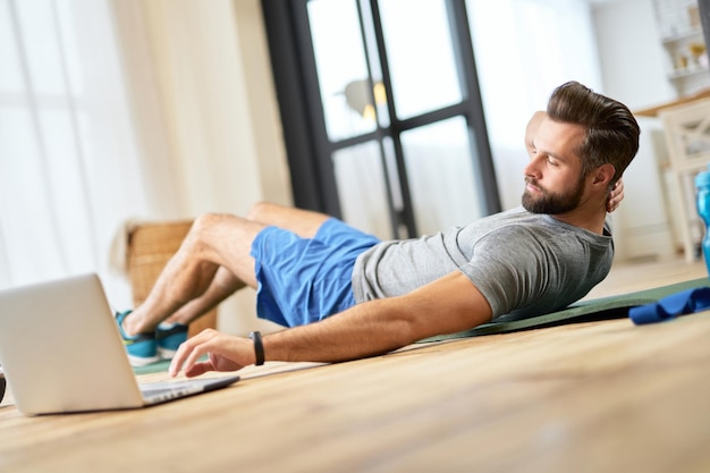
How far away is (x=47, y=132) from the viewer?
401 centimetres

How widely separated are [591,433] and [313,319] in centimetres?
165

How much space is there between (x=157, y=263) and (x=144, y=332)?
986mm

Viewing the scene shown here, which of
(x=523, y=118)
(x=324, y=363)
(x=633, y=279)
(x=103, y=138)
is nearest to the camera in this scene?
(x=324, y=363)

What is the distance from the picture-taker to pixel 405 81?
4.46m

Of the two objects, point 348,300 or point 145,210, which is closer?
point 348,300

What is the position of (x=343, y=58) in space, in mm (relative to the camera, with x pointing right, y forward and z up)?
(-61, 4594, 918)

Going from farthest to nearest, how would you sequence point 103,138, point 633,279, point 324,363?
point 103,138 → point 633,279 → point 324,363

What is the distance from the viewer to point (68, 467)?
0.96 meters

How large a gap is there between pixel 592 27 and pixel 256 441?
23.0ft

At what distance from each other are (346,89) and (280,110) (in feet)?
1.33

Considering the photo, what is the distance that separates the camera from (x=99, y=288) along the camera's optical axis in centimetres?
136

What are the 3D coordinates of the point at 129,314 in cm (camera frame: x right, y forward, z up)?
(-75, 296, -26)

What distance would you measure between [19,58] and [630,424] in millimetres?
3764

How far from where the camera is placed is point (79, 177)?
13.4ft

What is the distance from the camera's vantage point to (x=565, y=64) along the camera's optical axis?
21.4 feet

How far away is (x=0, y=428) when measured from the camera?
1535mm

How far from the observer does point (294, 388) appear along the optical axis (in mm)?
1403

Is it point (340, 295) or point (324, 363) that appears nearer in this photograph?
point (324, 363)

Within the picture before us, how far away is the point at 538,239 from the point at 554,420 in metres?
1.02

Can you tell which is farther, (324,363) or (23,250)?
(23,250)

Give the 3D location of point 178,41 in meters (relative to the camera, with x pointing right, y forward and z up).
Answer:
(-0.92, 4.63, 1.01)

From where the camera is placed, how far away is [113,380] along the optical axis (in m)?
1.40
